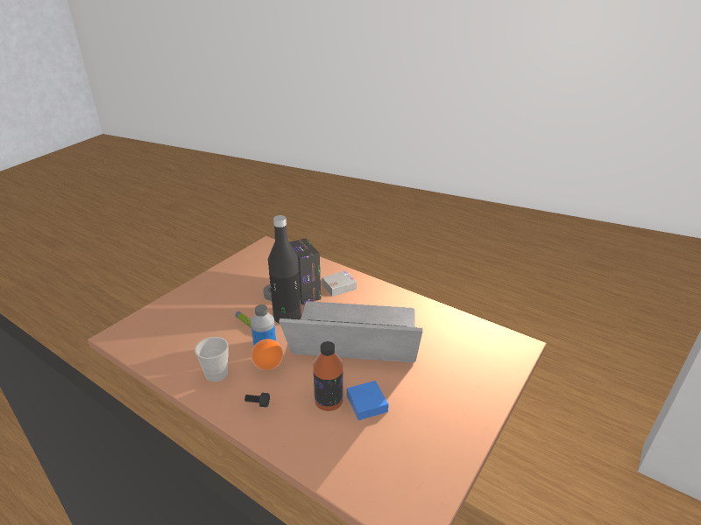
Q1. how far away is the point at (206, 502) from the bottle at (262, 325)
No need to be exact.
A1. 55 centimetres

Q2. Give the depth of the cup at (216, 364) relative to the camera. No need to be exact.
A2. 112 centimetres

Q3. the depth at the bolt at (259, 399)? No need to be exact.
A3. 107 centimetres

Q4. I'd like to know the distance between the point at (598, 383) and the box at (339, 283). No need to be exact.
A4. 124 centimetres

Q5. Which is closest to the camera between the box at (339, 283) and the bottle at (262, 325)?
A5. The bottle

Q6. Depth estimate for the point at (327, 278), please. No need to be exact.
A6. 147 centimetres

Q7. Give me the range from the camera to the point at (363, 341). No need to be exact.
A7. 112 centimetres

